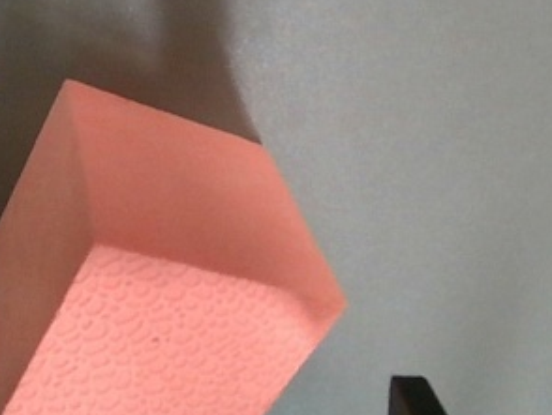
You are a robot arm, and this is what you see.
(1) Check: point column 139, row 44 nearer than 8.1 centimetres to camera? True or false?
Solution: false
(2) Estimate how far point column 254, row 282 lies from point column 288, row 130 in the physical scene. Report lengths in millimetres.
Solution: about 67 millimetres
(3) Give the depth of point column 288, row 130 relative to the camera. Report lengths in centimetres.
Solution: about 20.2 centimetres
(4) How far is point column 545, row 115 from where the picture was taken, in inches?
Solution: about 9.0 inches
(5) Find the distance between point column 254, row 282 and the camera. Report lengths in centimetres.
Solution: about 14.7 centimetres
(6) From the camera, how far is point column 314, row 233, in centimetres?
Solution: about 23.0 centimetres
